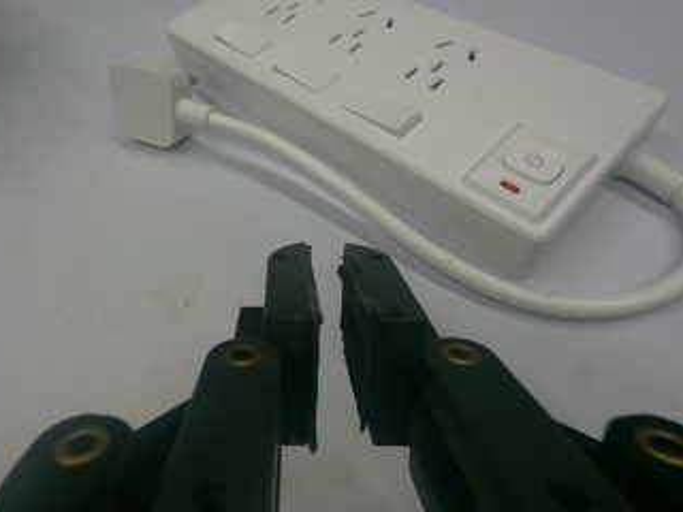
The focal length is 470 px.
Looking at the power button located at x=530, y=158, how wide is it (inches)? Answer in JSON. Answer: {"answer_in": 0.7}
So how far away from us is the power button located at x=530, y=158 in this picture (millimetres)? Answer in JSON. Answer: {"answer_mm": 157}
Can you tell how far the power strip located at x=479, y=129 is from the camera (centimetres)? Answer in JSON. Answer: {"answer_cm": 17.1}
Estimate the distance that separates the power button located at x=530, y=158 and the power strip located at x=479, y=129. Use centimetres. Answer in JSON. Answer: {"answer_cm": 2.3}
